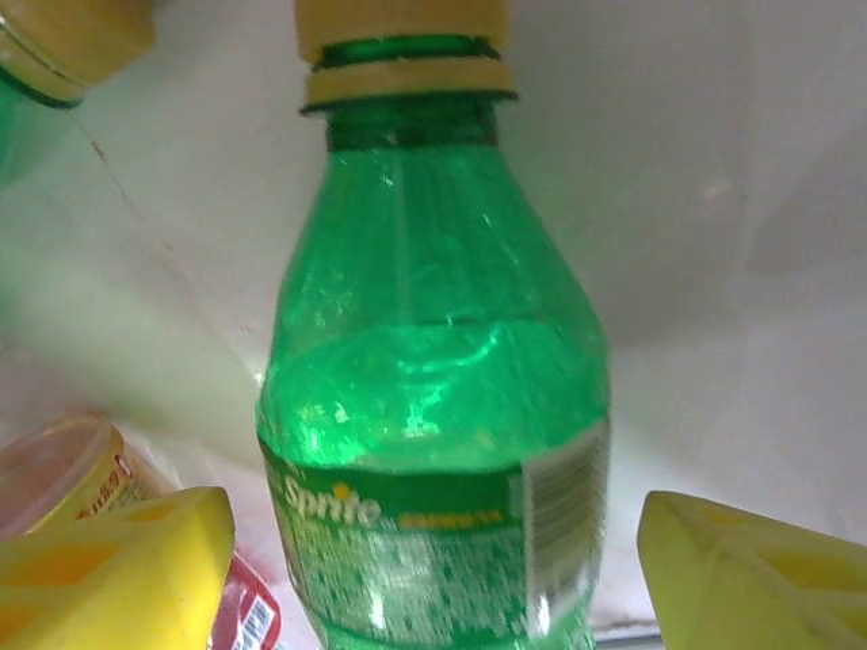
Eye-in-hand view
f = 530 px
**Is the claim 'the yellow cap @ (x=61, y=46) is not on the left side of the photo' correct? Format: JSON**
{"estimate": "no"}

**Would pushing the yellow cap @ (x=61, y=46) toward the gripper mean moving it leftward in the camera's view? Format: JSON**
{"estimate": "no"}

